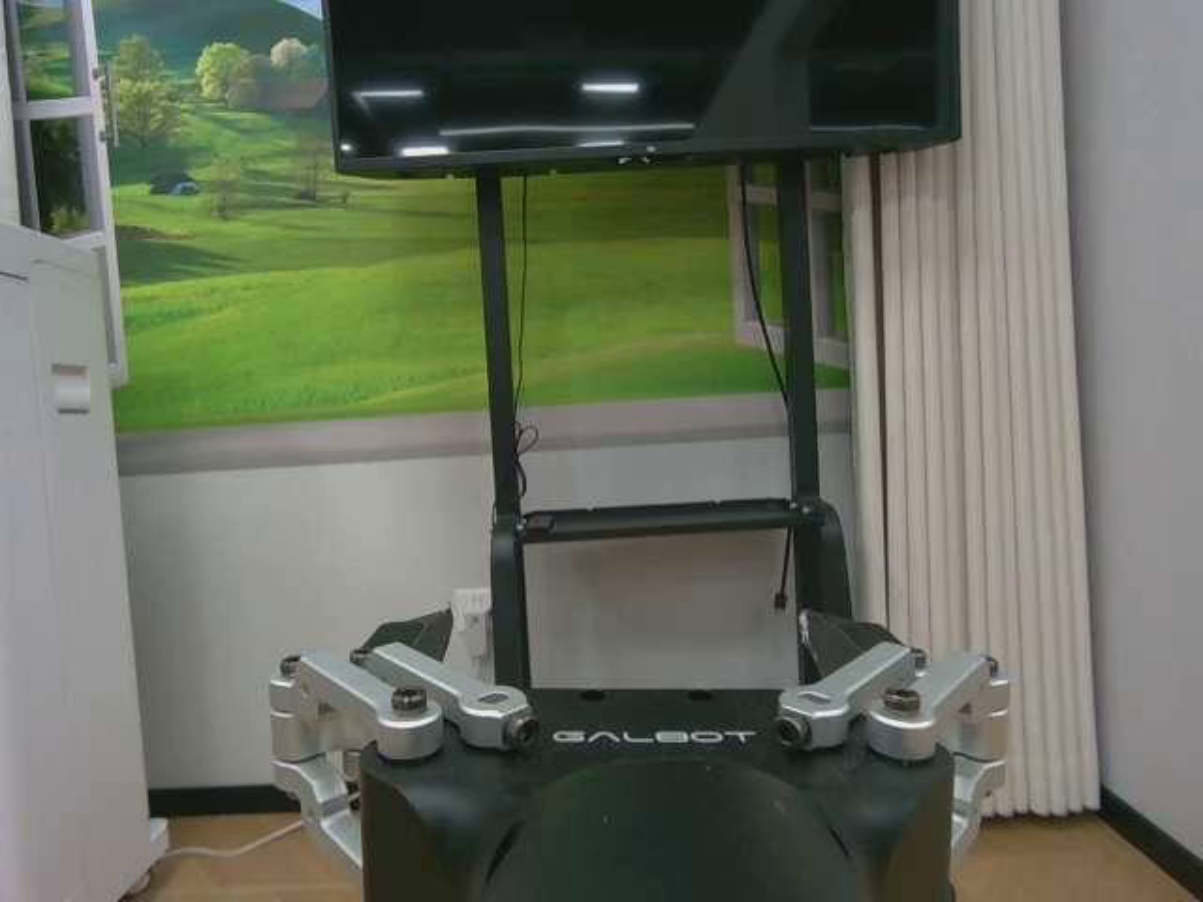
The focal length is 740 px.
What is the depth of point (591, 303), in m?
1.360
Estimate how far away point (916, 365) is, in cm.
120.8
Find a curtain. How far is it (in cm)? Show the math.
Pixel: (967, 376)
Endpoints: (852, 416), (1077, 404)
Size in the image = sqrt((1077 - 852)**2 + (416 - 404)**2) = 225 px
True size ~ 36.6 cm
Distance from the camera = focal length * true size / size in the image = 740 * 36.6 / 225 = 120.4 cm
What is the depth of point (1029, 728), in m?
1.240
